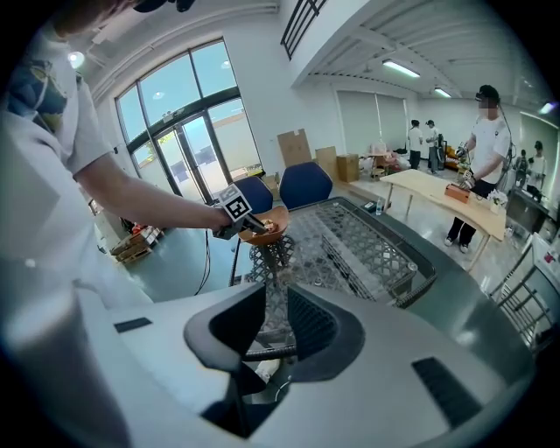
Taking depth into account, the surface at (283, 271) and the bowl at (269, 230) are 17 cm apart.
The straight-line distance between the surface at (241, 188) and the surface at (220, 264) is 106 cm.
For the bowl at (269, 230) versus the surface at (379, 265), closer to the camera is the surface at (379, 265).
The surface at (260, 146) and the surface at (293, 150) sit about 81 cm from each other.
